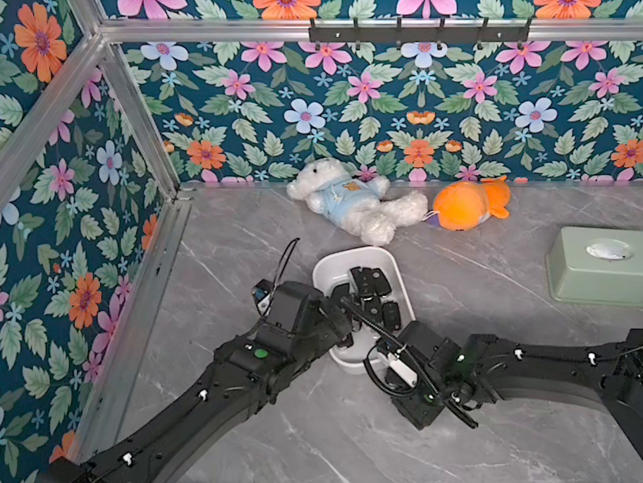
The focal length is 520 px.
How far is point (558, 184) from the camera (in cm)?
125.8
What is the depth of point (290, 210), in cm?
117.0
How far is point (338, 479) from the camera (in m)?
0.821
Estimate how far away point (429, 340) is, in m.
0.716
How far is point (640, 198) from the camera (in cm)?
120.1
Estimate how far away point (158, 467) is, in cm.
45.8
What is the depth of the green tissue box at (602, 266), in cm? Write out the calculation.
Physical size: about 15.4 cm
Endpoints: (600, 305), (604, 227)
Size in the image = sqrt((604 - 600)^2 + (305 - 227)^2) = 78 px
Depth = focal length * physical size / size in the image = 520 * 15.4 / 78 = 102.7 cm
